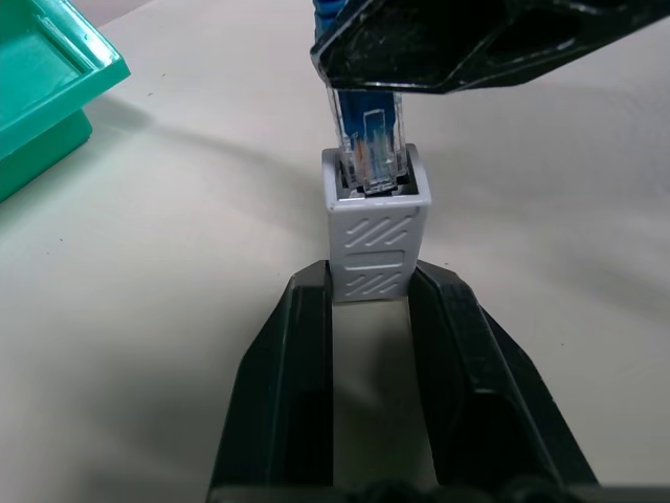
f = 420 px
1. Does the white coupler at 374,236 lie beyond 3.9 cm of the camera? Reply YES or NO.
YES
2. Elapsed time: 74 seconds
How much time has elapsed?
74 seconds
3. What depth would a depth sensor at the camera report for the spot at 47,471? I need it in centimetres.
8.7
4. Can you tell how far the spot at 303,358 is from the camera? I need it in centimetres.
6.5
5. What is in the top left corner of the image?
Part of a green plastic tray or bin
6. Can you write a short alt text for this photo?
Black gripper fingers hold a small pale coupler while a clear plug on a blue cable is lined up with its opening.
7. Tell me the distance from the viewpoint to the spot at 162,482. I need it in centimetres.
8.5
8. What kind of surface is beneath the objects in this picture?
They are above a plain, off-white surface with a few small dark specks.
